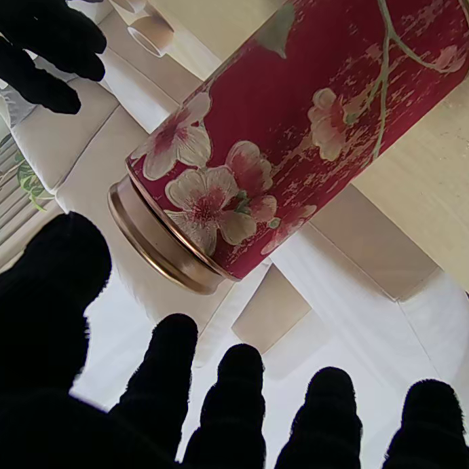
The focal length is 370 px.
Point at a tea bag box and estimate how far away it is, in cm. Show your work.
Pixel: (287, 126)
Edge pixels: (234, 51), (351, 180)
Size in the image = √((351 - 234)² + (180 - 51)²) = 174 px
Real size ≈ 9.2 cm
Distance from the camera = focal length · real size / size in the image = 370 · 9.2 / 174 = 19.6 cm
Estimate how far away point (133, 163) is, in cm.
19.7
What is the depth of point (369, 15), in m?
0.172
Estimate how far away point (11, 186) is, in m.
0.805
